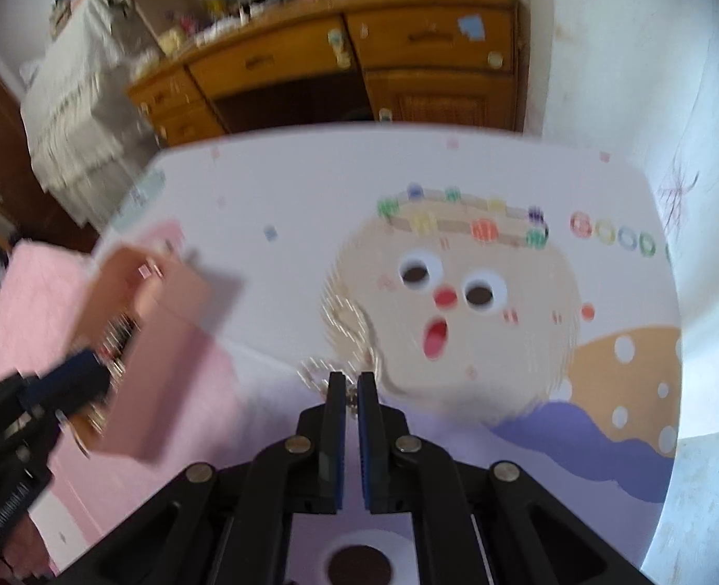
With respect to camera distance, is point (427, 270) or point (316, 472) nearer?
point (316, 472)

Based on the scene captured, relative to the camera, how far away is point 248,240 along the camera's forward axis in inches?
10.41

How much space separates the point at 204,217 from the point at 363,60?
1.726 feet

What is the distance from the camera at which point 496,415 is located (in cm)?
15.8

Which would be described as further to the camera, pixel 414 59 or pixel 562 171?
pixel 414 59

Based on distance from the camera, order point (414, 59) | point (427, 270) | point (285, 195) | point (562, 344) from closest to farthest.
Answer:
point (562, 344) < point (427, 270) < point (285, 195) < point (414, 59)

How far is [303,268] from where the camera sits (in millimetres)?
235

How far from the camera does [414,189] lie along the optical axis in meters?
0.245

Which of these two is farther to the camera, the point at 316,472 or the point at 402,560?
the point at 402,560

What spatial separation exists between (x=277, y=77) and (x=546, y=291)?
2.562 feet

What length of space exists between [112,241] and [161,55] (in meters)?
0.866

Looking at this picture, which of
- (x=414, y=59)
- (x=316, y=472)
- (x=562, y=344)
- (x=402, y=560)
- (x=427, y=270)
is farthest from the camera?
(x=414, y=59)

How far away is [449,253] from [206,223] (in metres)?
0.235

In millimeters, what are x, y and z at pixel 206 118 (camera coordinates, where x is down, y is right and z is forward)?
(-557, -481, 822)

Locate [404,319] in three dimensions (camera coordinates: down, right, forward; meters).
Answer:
(0.017, 0.028, 0.198)

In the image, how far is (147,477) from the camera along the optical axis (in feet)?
0.607

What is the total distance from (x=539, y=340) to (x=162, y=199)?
1.424 ft

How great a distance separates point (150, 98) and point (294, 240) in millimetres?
1015

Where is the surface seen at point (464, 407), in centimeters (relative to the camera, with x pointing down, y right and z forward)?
(6.5, 5.9, 16.5)

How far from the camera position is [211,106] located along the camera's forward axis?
2.553 ft

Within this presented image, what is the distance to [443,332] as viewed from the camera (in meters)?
0.188

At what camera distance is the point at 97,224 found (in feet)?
4.807

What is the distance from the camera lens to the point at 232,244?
267 mm
